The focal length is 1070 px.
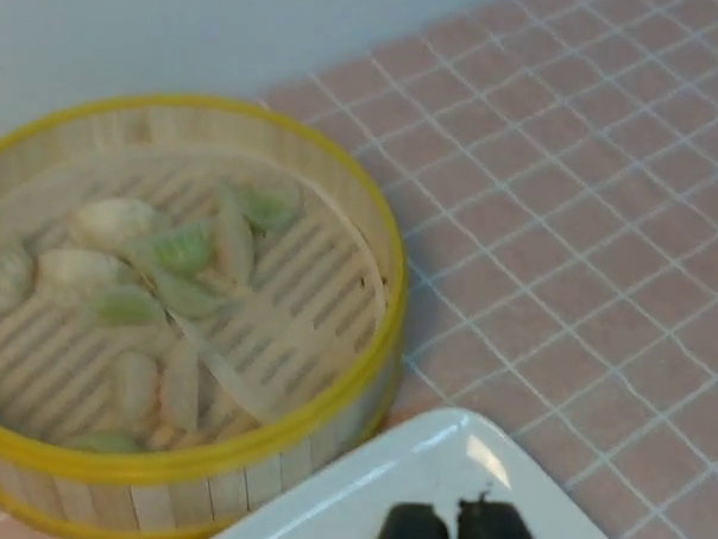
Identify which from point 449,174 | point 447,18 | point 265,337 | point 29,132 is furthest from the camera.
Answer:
point 447,18

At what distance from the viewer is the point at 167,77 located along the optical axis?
0.721 metres

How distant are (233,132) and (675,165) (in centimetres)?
32.2

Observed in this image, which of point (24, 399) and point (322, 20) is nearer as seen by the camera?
point (24, 399)

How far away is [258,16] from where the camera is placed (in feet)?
2.412

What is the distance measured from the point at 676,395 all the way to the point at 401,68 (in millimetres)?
348

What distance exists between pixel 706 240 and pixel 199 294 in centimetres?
34.4

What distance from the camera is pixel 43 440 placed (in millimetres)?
539

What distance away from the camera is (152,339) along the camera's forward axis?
587 mm

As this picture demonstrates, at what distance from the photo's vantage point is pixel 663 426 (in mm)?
601

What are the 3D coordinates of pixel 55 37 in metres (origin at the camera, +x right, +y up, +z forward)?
(-0.177, 0.135, 0.650)

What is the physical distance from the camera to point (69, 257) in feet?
1.973

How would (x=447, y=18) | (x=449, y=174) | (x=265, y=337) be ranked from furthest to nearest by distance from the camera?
(x=447, y=18) > (x=449, y=174) > (x=265, y=337)

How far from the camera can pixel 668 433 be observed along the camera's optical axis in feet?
1.965

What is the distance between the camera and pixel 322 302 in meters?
0.611

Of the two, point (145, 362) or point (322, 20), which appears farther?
point (322, 20)

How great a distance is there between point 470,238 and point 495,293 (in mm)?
50

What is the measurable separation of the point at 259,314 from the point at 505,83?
0.325 meters

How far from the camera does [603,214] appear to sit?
72.7 cm

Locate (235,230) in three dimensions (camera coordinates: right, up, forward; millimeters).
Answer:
(-71, 22, 627)

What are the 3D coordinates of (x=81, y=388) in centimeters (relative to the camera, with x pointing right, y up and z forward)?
(-14.2, -6.2, 56.2)

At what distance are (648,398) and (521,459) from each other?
0.356ft

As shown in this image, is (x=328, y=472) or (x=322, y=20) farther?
(x=322, y=20)
